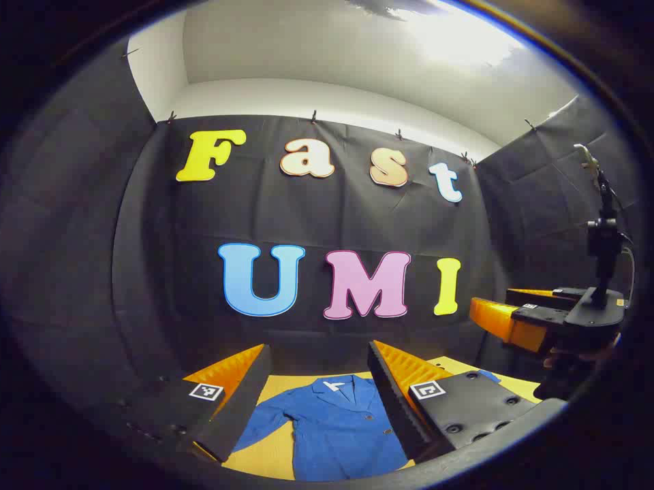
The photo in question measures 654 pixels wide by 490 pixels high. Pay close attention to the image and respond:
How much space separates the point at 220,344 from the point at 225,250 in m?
0.433

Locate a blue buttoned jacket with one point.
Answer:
(340, 429)

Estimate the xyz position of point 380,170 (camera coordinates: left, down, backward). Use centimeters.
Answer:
(-23.9, -37.6, -89.6)

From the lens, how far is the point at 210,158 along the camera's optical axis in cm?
76.5

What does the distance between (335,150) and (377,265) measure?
1.896ft

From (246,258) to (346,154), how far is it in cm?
63.4

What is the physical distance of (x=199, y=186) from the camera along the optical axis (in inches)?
29.69

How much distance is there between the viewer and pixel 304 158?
2.754 ft

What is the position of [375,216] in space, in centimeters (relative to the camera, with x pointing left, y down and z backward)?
(-19.8, -13.1, -86.2)

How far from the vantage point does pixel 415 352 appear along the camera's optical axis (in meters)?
0.793

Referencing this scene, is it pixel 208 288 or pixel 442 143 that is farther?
pixel 442 143

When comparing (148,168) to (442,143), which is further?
(442,143)

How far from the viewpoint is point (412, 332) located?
810 mm

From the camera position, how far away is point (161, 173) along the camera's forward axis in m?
0.718

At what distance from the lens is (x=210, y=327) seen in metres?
0.716

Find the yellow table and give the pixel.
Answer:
[270,453]

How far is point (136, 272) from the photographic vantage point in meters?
0.602

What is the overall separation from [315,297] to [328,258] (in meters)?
0.170

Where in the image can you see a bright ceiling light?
[461, 34]
